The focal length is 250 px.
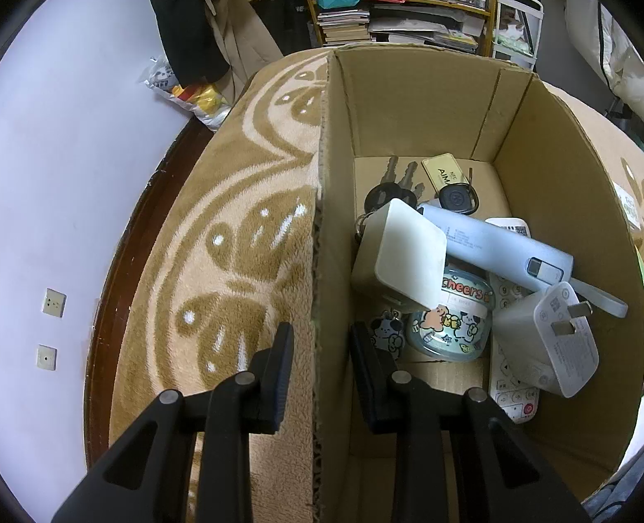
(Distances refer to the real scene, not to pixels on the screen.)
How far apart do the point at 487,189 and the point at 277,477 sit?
286 mm

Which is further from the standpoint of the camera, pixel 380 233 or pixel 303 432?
pixel 303 432

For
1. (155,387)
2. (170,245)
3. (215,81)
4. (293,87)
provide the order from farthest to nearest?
(215,81) → (293,87) → (170,245) → (155,387)

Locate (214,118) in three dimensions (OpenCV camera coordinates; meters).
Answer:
(-0.440, -0.592, 0.861)

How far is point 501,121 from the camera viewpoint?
0.457ft

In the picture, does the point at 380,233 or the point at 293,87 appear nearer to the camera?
the point at 380,233

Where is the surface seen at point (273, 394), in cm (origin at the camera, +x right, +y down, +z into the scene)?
(-1.5, 4.1, 7.1)

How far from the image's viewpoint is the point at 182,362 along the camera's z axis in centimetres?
19.0

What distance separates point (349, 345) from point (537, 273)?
0.109m

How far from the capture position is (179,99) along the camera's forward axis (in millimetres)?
710

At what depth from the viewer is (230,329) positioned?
0.634 feet

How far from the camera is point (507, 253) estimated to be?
11.4cm

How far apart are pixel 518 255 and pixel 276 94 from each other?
35.4cm

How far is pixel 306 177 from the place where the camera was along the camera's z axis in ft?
0.754

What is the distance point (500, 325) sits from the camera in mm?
120

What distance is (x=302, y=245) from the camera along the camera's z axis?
20.1 centimetres

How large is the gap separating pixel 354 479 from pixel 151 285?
0.261 meters

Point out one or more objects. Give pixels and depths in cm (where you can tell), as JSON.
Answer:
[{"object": "pale blue power bank", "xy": [501, 242], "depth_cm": 11.7}, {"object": "gold tag", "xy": [443, 172], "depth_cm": 18.6}, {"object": "white plug charger", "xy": [547, 341]}, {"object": "white block", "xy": [406, 251], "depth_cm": 12.4}, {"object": "cartoon case", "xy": [452, 320], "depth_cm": 13.0}, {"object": "open cardboard box", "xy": [411, 103], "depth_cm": 14.7}]
